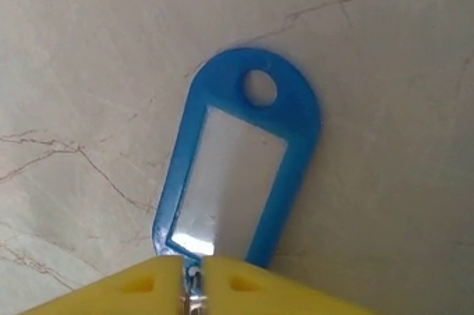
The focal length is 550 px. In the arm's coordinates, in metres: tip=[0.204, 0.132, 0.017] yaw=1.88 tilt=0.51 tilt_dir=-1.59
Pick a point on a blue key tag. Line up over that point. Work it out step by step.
Blue key tag: pixel (239, 159)
Going straight down, the gripper lands at: (210, 259)
Offset right in the picture ~ 0.006 m
Offset up in the picture ~ 0.021 m
Picture right, in the arm's axes = (cos(yaw), sin(yaw)) = (cos(1.88), sin(1.88)) = (-0.304, 0.953)
Picture up, in the arm's axes = (-sin(yaw), cos(yaw)) = (-0.953, -0.304)
Move = offset right * picture right + offset up * picture up = 0.006 * (-0.304, 0.953) + 0.021 * (-0.953, -0.304) = (-0.022, -0.001) m
Goal = tip + move = (0.204, 0.132) + (-0.022, -0.001) = (0.182, 0.131) m
Distance to move = sqrt((-0.022)**2 + (-0.001)**2) = 0.022 m
Lined up before the move (within 0.02 m)? 0.022 >= 0.02, so no
